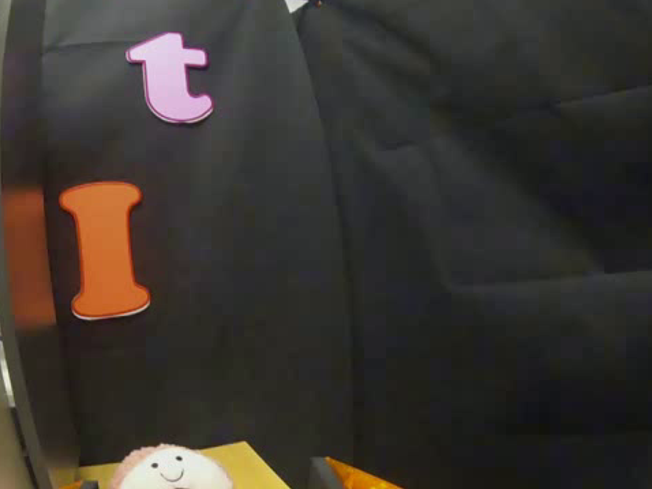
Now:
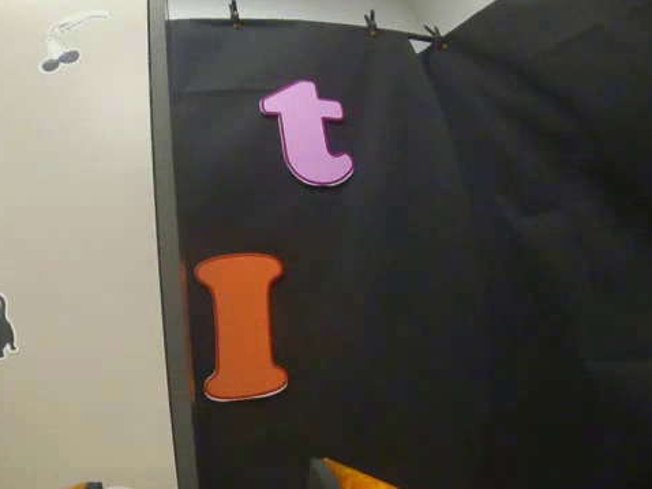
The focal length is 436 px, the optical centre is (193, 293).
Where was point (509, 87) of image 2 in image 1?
[374, 35]
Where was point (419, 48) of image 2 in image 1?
[294, 4]
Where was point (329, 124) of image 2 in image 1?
[191, 70]
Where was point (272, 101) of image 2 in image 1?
[137, 51]
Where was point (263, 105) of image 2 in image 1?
[130, 54]
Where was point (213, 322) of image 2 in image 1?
[77, 245]
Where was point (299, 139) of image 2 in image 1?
[161, 83]
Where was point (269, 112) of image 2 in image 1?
[134, 60]
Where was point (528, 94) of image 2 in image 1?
[392, 39]
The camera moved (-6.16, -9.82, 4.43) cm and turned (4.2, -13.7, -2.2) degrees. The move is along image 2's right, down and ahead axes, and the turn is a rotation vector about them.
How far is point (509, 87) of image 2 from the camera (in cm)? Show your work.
Same point in image 1: (374, 35)
Lens distortion: too large to triangulate
Depth ≈ 65.6 cm
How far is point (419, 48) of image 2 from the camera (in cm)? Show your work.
Same point in image 1: (294, 4)
Lens distortion: too large to triangulate
Depth ≈ 89.8 cm
